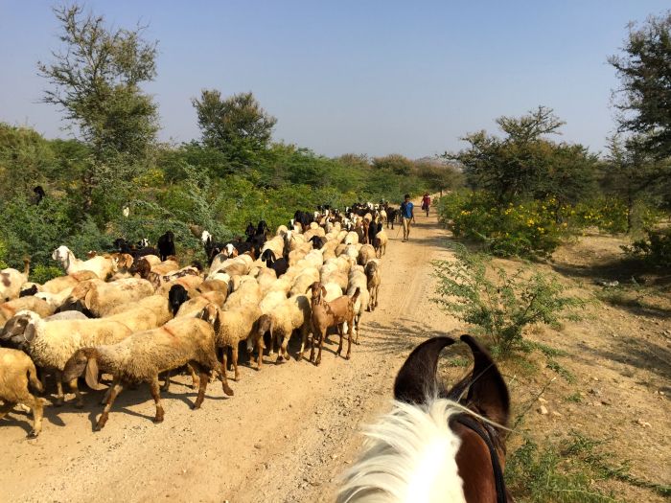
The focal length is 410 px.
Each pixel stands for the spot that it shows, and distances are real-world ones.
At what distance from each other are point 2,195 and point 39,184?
1797 mm

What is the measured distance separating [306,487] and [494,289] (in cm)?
530

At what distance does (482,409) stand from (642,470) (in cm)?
441

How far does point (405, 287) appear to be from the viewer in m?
11.5

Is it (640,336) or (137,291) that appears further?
(640,336)

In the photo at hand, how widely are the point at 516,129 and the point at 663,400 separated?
17.1m

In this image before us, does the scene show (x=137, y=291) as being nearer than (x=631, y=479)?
No

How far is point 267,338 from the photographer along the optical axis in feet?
25.6

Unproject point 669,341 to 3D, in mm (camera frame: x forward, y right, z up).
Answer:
(9188, 7453, -2010)

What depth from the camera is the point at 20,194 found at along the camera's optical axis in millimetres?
13844

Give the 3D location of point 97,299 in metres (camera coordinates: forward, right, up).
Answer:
(7.16, -4.14, -0.83)

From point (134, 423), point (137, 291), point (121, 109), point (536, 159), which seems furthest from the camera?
point (536, 159)

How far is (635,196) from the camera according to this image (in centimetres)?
2077

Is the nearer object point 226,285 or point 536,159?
point 226,285

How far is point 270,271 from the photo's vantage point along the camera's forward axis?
9.08 metres

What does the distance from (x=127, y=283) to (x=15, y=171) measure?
40.8 feet

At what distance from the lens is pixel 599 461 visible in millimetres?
4445

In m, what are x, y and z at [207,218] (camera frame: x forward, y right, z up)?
(14.19, -4.41, 1.12)

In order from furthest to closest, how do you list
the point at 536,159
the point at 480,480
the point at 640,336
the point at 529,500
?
1. the point at 536,159
2. the point at 640,336
3. the point at 529,500
4. the point at 480,480

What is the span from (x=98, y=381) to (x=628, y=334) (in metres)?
10.5

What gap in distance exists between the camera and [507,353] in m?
7.05

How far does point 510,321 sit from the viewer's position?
8.00m

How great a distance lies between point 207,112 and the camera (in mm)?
31719
